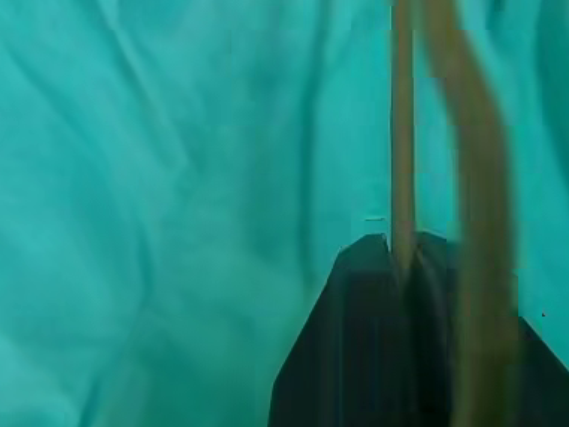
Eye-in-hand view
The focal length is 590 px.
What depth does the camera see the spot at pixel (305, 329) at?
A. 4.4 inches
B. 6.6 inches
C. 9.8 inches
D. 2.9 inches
D.
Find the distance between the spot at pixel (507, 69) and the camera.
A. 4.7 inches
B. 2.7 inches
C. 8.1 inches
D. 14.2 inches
C.
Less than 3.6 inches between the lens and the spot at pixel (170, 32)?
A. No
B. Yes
A.
